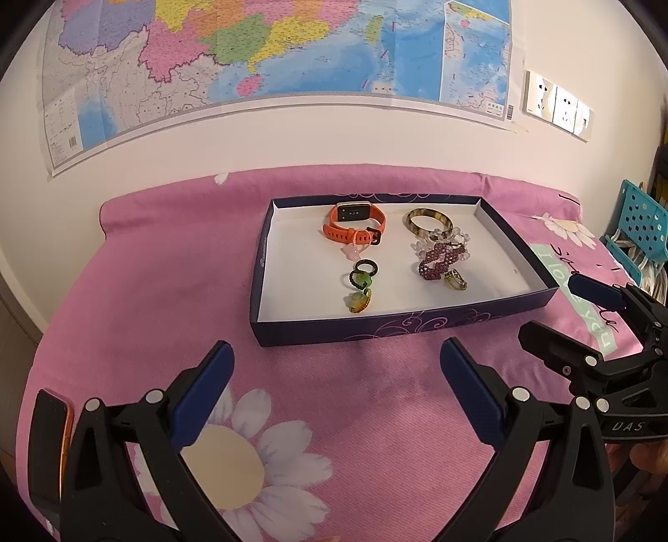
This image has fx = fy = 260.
Q1. what is distance of the shallow navy box lid near (376,329) to the camera
Measure in m.
A1. I'd estimate 0.185 m.

Q2. Is there a pink bedspread in this image? True or false?
A2. true

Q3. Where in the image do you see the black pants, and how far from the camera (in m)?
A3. I don't see any black pants in this image.

